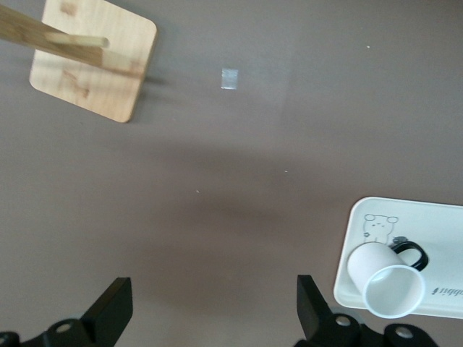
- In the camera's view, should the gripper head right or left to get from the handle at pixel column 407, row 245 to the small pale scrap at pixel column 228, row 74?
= left
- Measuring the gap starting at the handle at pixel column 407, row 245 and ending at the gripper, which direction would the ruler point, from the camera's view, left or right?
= left
